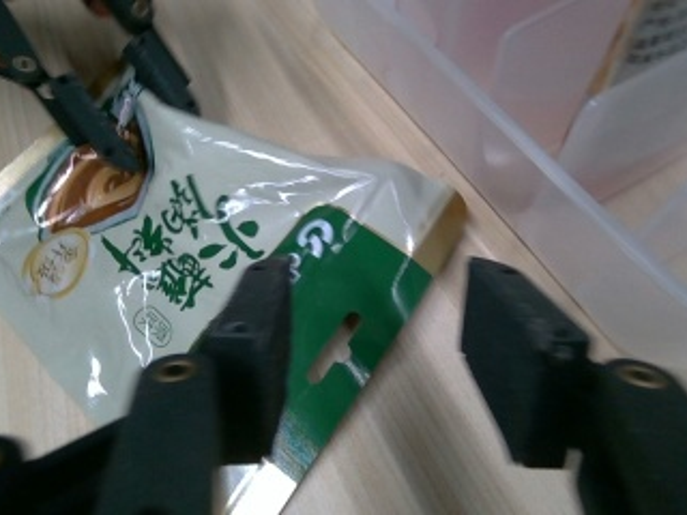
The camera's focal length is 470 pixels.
Prompt: the depth at the spot at pixel (x=559, y=174) in inches? A rough figure will do. Say it as you would aloud.
Response: Four inches

Prompt: Guess how far the spot at pixel (x=677, y=458) is from the lens. Give it in inches. A rough figure will do. Say it as you would aloud.
Response: Two inches

Prompt: Check if the spot at pixel (x=385, y=372) is closer to camera than the spot at pixel (x=578, y=207). True or false?
Response: False

Prompt: am i right that the spot at pixel (x=544, y=455) is further from camera than the spot at pixel (x=155, y=329)
True or false?
Response: False

Prompt: camera to the spot at pixel (x=280, y=172) distance pls
Give it in inches. A rough figure will do. Say it as you would aloud.
Response: Seven inches

Prompt: In the actual world, the spot at pixel (x=578, y=207) is how far from the spot at pixel (x=155, y=329) in inches? A rough figure will do. Say it as you would aloud.
Response: Five inches

